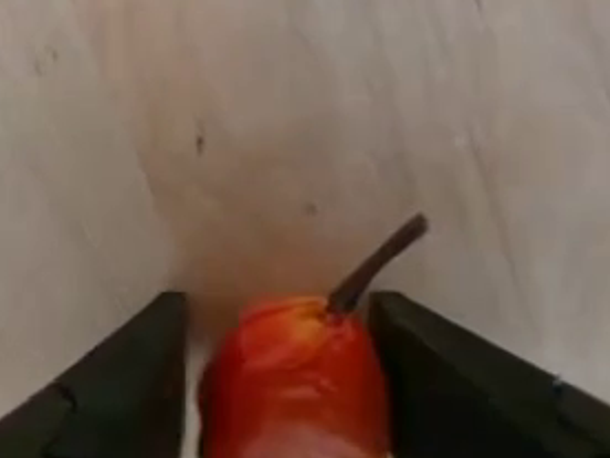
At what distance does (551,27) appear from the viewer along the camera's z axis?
10.7cm

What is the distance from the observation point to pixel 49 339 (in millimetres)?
106

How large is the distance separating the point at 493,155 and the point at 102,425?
2.86 inches

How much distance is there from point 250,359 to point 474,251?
0.043 meters

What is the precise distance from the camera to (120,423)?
0.064m

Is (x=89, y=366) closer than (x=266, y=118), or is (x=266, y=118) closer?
(x=89, y=366)

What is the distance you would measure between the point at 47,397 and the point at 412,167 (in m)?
0.063

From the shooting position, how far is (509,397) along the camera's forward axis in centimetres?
7.4

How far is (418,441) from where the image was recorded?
8.9cm

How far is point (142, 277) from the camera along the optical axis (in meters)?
0.106

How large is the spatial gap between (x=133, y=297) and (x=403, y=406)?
0.042m

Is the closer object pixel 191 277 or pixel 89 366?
pixel 89 366

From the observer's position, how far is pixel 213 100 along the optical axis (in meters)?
0.101

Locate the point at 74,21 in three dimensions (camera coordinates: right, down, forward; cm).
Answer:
(-3.2, -2.9, 9.4)

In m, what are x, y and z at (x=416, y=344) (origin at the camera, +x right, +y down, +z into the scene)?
(0.013, 0.014, 0.089)

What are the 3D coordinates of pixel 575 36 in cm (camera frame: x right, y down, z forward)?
(3.9, -2.8, 10.8)

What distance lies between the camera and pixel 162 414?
7.9cm

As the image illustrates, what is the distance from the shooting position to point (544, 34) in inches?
4.22

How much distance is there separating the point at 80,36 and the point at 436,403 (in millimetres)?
66
